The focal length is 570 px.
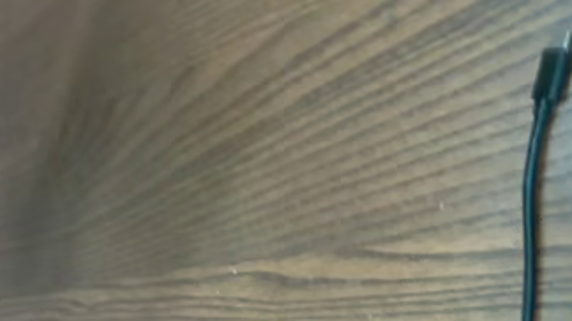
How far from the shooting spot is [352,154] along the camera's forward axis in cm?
27.4

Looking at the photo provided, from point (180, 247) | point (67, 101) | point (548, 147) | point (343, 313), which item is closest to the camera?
point (548, 147)

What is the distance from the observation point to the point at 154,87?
1.247 ft

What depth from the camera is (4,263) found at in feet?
1.695

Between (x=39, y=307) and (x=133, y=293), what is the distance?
0.411 ft

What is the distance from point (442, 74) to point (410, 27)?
2.8 centimetres

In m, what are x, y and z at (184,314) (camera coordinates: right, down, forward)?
(-0.059, 0.093, 0.358)

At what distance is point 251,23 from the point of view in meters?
0.322

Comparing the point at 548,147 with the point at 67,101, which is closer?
the point at 548,147

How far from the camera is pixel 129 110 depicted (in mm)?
397

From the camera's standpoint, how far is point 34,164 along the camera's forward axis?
0.482 m

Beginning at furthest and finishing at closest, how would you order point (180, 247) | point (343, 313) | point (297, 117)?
point (180, 247) → point (297, 117) → point (343, 313)

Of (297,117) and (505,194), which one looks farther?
(297,117)

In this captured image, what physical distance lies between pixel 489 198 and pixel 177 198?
20.1 cm

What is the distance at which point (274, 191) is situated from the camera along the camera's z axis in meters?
0.309

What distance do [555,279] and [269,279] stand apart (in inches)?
6.04

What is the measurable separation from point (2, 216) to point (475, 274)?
422 millimetres

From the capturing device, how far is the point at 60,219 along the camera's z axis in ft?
1.494

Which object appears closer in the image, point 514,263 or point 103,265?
point 514,263

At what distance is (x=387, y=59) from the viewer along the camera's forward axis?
0.262m

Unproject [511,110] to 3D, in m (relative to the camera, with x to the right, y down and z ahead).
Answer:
(0.091, -0.021, 0.220)

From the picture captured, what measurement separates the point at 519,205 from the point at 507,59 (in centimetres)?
6.0

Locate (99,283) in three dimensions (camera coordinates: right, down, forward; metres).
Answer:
(-0.125, 0.085, 0.421)
